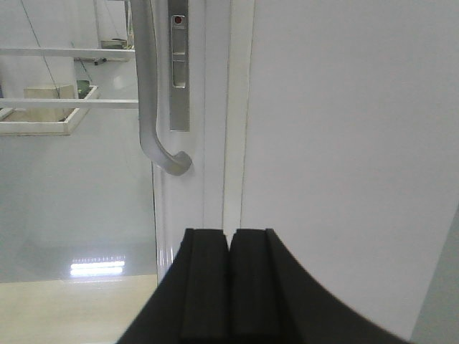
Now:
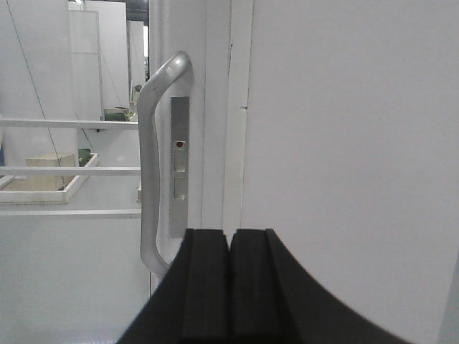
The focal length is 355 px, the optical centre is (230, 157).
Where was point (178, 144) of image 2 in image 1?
[176, 19]
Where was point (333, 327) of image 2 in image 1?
on the gripper
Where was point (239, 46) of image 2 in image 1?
out of view
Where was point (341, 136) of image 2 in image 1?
[361, 15]
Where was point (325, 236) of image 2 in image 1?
[337, 132]
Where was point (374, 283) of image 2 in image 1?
[384, 183]
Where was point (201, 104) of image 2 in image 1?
out of view
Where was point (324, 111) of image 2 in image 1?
out of view
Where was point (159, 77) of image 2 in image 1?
out of view
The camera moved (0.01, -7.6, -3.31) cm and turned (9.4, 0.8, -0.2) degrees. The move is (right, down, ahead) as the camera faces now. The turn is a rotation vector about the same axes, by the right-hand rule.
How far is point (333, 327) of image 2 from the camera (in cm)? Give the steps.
In image 1: it moves with the camera, so can't triangulate
Depth by eye ≈ 6.9 cm
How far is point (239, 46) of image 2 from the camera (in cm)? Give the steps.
In image 1: out of view, so can't triangulate
Depth by eye ≈ 47.5 cm
